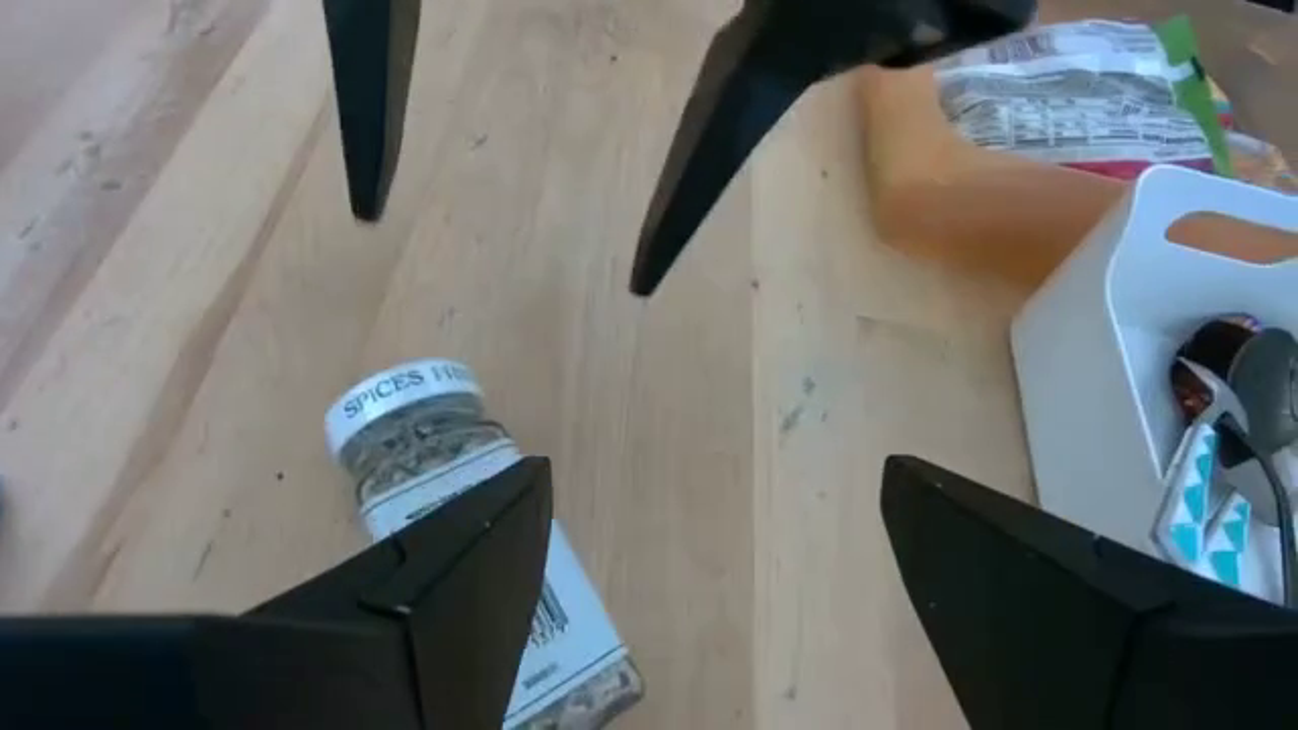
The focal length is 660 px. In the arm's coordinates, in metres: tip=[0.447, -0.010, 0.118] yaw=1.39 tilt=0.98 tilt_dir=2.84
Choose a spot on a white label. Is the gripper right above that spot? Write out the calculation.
White label: at (574, 645)
Spot straight below the gripper: (618, 634)
Gap right in the image ≈ -0.017 m
Gap up in the image ≈ -0.013 m
Image right, in the arm's axes = (cos(yaw), sin(yaw)) = (cos(1.39), sin(1.39)) = (0.180, 0.984)
Image up, in the arm's axes = (-sin(yaw), cos(yaw)) = (-0.984, 0.180)
Move = gap right × image right + gap up × image up = -0.017 × (0.180, 0.984) + (-0.013) × (-0.984, 0.180) = (0.010, -0.019) m
Target = tip + move = (0.447, -0.010) + (0.010, -0.019) = (0.457, -0.029) m
Distance to move = √(0.010² + (-0.019)²) = 0.021 m
Lined up (within 0.02 m)? 0.021 ≥ 0.02, so no
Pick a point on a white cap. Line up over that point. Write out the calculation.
White cap: at (426, 378)
Spot straight below the gripper: (618, 634)
Gap right in the image ≈ -0.063 m
Gap up in the image ≈ 0.054 m
Image right, in the arm's axes = (cos(yaw), sin(yaw)) = (cos(1.39), sin(1.39)) = (0.180, 0.984)
Image up, in the arm's axes = (-sin(yaw), cos(yaw)) = (-0.984, 0.180)
Move = gap right × image right + gap up × image up = -0.063 × (0.180, 0.984) + 0.054 × (-0.984, 0.180) = (-0.064, -0.052) m
Target = tip + move = (0.447, -0.010) + (-0.064, -0.052) = (0.383, -0.062) m
Distance to move = √((-0.064)² + (-0.052)²) = 0.082 m
Lined up to begin with (within 0.02 m)? 0.082 ≥ 0.02, so no
